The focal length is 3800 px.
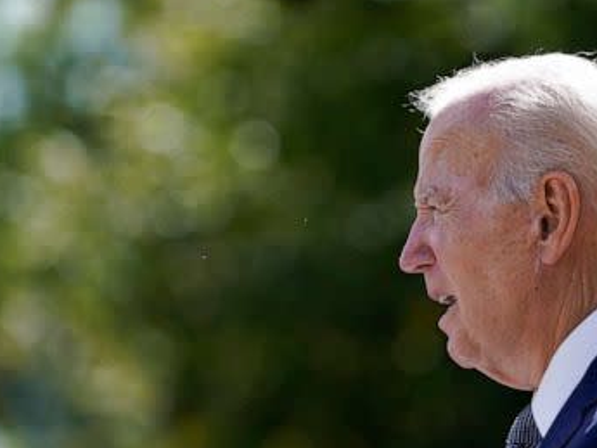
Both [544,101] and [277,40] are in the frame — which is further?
[277,40]

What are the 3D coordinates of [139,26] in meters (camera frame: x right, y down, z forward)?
(-1.25, -1.55, 29.86)

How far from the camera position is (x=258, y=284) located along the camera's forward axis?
24.6m

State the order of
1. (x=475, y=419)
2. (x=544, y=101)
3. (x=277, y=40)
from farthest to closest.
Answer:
(x=277, y=40) > (x=475, y=419) > (x=544, y=101)

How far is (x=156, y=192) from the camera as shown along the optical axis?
28340 mm

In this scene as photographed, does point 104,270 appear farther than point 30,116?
No

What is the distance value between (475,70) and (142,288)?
74.4 feet

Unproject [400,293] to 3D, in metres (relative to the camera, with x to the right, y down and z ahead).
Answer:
(0.63, 0.42, 23.32)

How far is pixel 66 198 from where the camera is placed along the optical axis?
97.4 ft

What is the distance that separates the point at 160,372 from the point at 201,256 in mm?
2693

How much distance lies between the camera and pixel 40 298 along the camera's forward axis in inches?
1425

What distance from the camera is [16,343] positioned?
143 feet

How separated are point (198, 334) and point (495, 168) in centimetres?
2238

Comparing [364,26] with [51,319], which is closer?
[364,26]

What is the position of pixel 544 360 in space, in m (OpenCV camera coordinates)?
(0.32, 0.18, 4.91)

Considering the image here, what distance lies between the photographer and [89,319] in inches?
1260

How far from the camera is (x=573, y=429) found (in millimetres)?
4596

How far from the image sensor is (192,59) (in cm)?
2966

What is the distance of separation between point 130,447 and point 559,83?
2807cm

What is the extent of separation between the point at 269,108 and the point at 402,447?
3264 mm

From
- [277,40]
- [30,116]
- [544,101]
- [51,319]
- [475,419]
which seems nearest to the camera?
[544,101]

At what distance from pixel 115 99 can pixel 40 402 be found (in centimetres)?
1303

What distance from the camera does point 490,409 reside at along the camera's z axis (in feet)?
74.6
